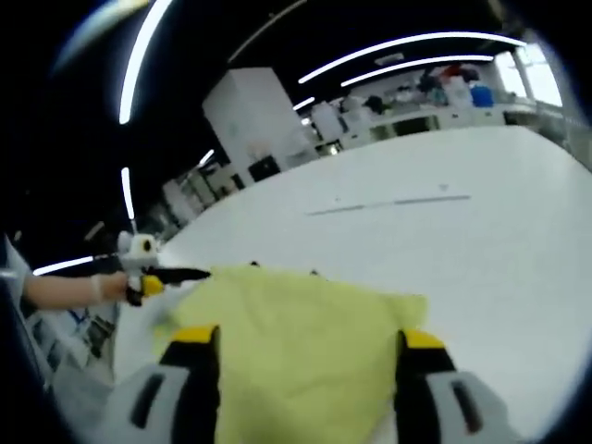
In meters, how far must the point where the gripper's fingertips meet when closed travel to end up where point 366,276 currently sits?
0.077

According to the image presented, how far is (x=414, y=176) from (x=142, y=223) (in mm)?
6263

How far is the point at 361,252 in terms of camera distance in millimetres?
218

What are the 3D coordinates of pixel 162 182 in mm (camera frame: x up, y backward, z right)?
(1697, -4559, -4336)

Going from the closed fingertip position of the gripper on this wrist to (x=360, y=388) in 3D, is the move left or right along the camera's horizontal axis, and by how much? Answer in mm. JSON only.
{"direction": "right", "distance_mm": 24}

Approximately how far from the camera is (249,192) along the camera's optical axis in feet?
3.477

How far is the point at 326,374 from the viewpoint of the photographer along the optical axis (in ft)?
0.367

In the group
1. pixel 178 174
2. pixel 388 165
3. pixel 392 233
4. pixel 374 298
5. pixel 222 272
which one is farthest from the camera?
pixel 178 174

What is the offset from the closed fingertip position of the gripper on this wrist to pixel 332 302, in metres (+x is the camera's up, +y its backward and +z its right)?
(-0.003, -0.042, 0.014)

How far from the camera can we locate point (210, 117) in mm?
2572

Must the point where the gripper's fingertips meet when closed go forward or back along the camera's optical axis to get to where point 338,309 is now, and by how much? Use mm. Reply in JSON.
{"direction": "forward", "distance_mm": 32}

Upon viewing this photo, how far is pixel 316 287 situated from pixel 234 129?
3113 mm

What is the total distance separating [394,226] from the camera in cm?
22.7

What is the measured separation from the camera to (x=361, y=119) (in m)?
1.855

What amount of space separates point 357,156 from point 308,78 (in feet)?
15.403

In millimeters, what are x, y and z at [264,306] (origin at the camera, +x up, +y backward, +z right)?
(-77, -206, -46)

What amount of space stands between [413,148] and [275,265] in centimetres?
52.6

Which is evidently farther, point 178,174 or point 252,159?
point 178,174

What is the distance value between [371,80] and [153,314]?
6.485 meters

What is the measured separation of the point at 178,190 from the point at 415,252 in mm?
6423

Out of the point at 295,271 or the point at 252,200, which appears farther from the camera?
the point at 252,200

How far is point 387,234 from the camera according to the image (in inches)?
8.71

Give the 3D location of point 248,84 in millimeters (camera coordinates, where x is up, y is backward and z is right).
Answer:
(2286, -2120, -839)

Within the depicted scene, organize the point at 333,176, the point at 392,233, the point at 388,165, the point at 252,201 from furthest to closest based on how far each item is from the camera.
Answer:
1. the point at 252,201
2. the point at 333,176
3. the point at 388,165
4. the point at 392,233

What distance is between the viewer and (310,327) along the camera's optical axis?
0.155 meters

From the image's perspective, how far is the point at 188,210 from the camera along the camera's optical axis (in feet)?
17.101

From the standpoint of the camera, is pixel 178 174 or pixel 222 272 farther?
pixel 178 174
